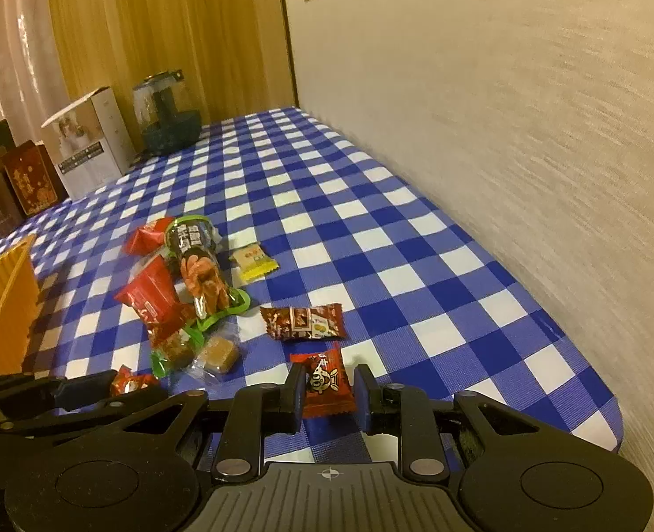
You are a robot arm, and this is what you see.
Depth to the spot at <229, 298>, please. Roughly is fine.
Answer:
23 centimetres
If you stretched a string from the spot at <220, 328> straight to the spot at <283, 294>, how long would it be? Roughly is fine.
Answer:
5 centimetres
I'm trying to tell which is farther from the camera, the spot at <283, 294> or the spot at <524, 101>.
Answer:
the spot at <283, 294>
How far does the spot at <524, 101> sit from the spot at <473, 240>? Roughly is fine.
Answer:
13 centimetres
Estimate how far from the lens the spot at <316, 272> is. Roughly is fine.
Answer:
26 centimetres
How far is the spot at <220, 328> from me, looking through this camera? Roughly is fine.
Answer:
22 centimetres
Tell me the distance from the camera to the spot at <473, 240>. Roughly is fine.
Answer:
27 centimetres
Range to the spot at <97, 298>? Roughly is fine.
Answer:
27 centimetres
